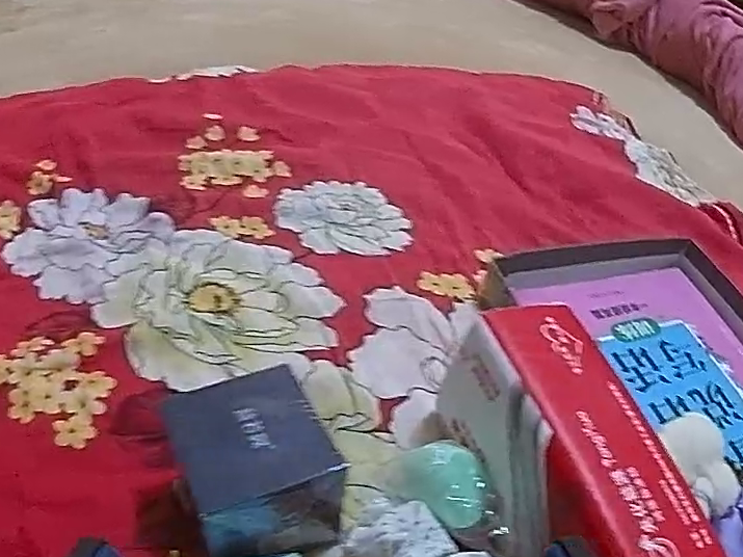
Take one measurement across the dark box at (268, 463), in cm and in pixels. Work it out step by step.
Real size ≈ 7.1 cm
Opposite edges: (188, 488), (333, 444)
Size in the image = √((333 − 188)² + (488 − 444)²) = 152 px
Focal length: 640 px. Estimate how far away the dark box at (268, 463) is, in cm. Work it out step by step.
Depth = focal length × real size / size in the image = 640 × 7.1 / 152 = 29.9 cm
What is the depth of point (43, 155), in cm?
53.3
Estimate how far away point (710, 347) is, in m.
0.455
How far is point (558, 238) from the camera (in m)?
0.528
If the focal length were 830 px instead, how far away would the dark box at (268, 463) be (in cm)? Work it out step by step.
Depth = focal length × real size / size in the image = 830 × 7.1 / 152 = 38.8 cm
